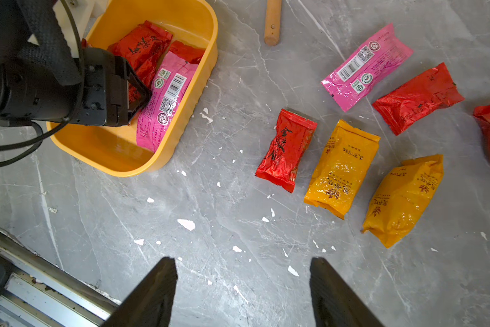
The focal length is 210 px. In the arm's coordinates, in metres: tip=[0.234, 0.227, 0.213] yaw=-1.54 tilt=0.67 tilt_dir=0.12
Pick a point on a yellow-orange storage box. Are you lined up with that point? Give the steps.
Yellow-orange storage box: at (192, 4)
Where the gripper would land, going straight down: (247, 219)
Offset right in the picture ≈ -0.078 m
Offset up in the picture ≈ 0.275 m
Picture right, in the arm's axes = (cos(yaw), sin(yaw)) = (cos(-1.54), sin(-1.54)) = (0.031, -1.000)
Picture up, in the arm's axes = (-sin(yaw), cos(yaw)) = (1.000, 0.031)
Move = offset right · picture right + offset up · picture up = -0.078 · (0.031, -1.000) + 0.275 · (1.000, 0.031) = (0.273, 0.087) m
Goal = tip + move = (0.234, 0.227) + (0.273, 0.087) = (0.507, 0.314) m
Length of the move = √(0.273² + 0.087²) = 0.287 m
Lined up (within 0.02 m)? 0.287 ≥ 0.02, so no
